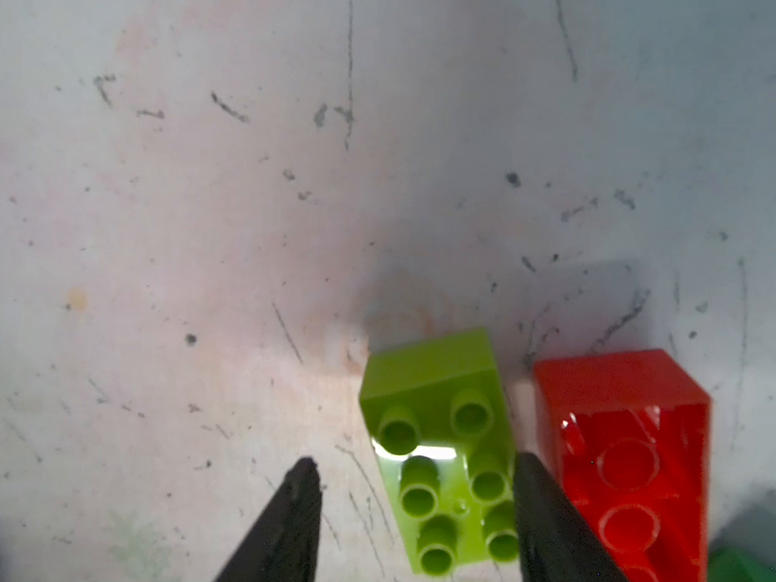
<question>With respect to the red brick at pixel (629, 429), does a rightward slide of the gripper in the camera image move it away from it or toward it?</question>
<answer>Toward it</answer>
<question>Which side edge of the image is the loose lime lego brick at pixel (438, 449) not nearer to than the red brick at pixel (629, 429), right or left?</question>
<answer>Right</answer>
